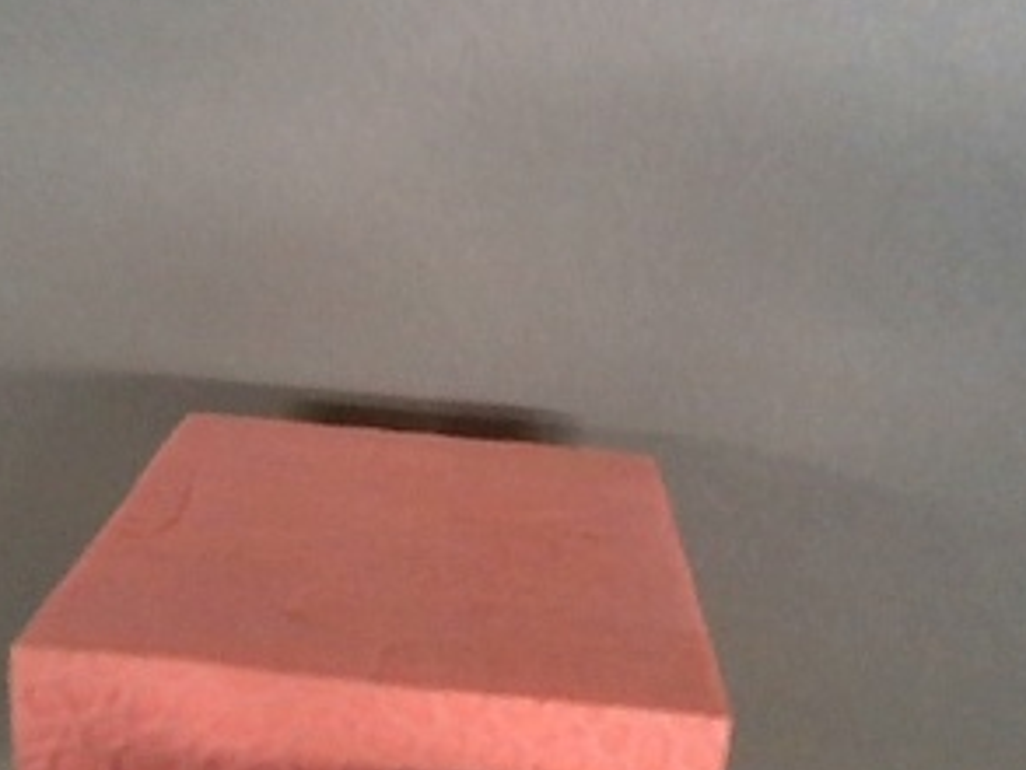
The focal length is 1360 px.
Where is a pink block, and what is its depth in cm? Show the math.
Position in the image: (376, 715)
Edges: (19, 757), (726, 757)
Span in the image = 726 - 19 = 707 px
Physical span ~ 6.0 cm
Distance = focal length * physical span / span in the image = 1360 * 6.0 / 707 = 11.5 cm
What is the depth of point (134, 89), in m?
0.18
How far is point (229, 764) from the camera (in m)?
0.11
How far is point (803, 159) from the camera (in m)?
0.18
